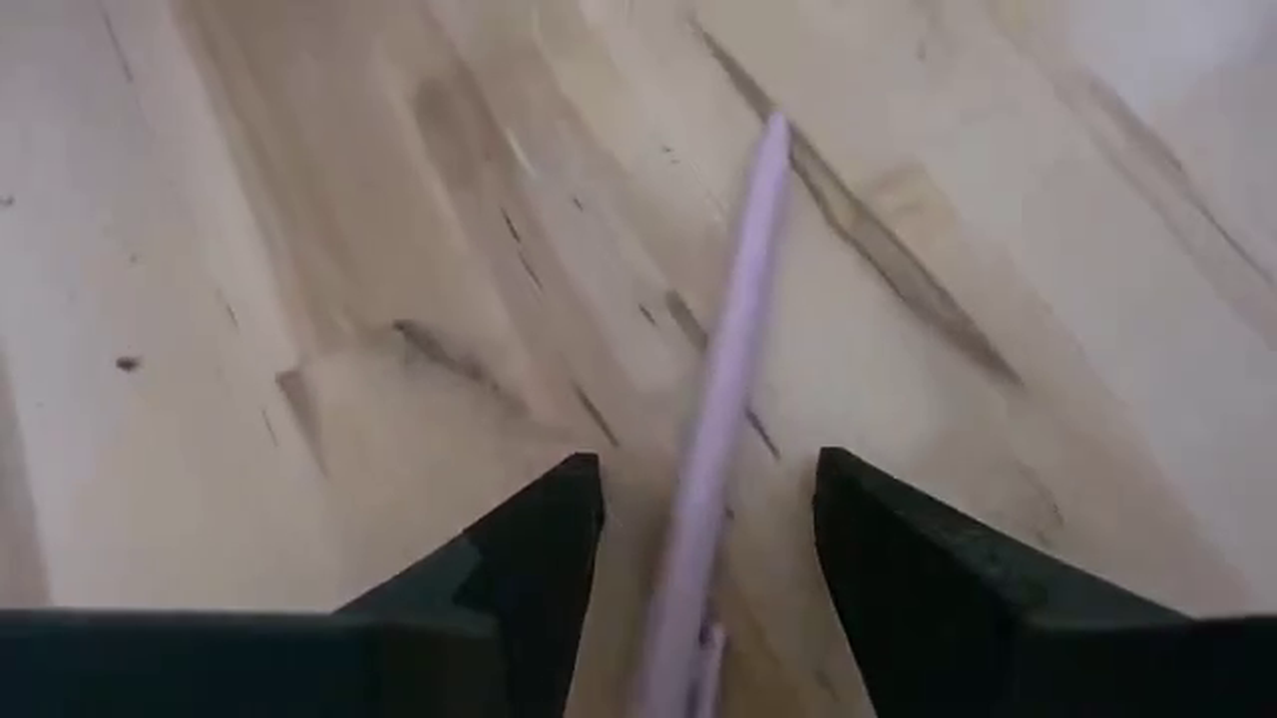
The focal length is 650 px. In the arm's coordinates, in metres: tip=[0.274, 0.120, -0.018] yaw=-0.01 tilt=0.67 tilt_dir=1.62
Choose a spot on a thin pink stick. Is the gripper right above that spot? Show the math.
Thin pink stick: pixel (681, 601)
Going straight down, the gripper lands at: (704, 473)
Gap right in the image ≈ -0.005 m
Gap up in the image ≈ -0.020 m
Image right, in the arm's axes = (cos(yaw), sin(yaw)) = (cos(-0.01), sin(-0.01)) = (1.000, -0.010)
Image up, in the arm's axes = (-sin(yaw), cos(yaw)) = (0.010, 1.000)
Move = gap right * image right + gap up * image up = -0.005 * (1.000, -0.010) + (-0.020) * (0.010, 1.000) = (-0.005, -0.020) m
New position = tip + move = (0.274, 0.120) + (-0.005, -0.020) = (0.269, 0.100) m
Distance to move = sqrt((-0.005)^2 + (-0.020)^2) = 0.021 m
Lined up (within 0.02 m)? 0.021 >= 0.02, so no
